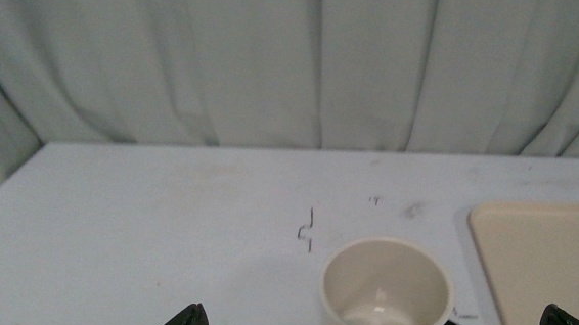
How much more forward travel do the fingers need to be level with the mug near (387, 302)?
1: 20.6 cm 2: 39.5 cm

1

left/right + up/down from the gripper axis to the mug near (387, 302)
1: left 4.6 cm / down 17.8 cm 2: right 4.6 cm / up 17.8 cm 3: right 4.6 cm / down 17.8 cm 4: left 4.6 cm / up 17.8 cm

3

